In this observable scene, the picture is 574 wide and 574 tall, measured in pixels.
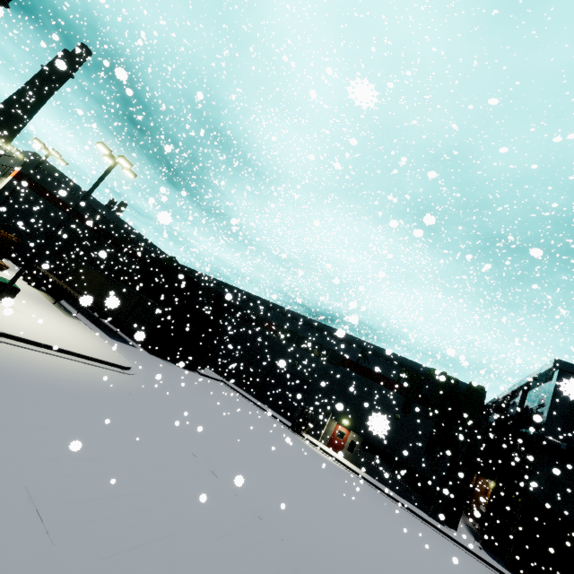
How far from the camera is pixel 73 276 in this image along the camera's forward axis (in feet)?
94.9

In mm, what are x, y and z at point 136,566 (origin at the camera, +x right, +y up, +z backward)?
(-2726, -5069, -5207)

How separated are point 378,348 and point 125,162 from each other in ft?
86.8

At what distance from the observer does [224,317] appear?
3906 centimetres

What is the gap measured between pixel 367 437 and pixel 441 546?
9.57 metres

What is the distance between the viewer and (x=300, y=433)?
1030 inches

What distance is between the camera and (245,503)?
946 cm

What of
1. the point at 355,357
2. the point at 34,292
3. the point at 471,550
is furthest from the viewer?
the point at 355,357

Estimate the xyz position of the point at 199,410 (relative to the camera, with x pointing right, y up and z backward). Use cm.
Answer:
(-516, -727, -1692)

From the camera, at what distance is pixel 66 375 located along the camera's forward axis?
37.7ft

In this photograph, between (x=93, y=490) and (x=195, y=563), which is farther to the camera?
(x=93, y=490)

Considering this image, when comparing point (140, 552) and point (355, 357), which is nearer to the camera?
point (140, 552)

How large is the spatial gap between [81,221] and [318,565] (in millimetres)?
40740

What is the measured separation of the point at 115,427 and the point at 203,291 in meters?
22.1

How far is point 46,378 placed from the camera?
33.8ft

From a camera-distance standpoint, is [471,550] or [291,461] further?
[471,550]

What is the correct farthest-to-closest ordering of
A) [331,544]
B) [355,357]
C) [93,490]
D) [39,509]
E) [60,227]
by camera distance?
[355,357] > [60,227] > [331,544] > [93,490] > [39,509]

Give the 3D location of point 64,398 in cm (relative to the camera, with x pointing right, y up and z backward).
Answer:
(-744, -373, -958)

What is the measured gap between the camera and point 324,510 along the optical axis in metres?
12.6

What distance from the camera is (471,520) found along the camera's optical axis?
13.9 metres

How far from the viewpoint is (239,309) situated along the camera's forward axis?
128 ft

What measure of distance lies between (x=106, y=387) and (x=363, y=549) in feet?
40.3

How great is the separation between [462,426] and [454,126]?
77.4ft
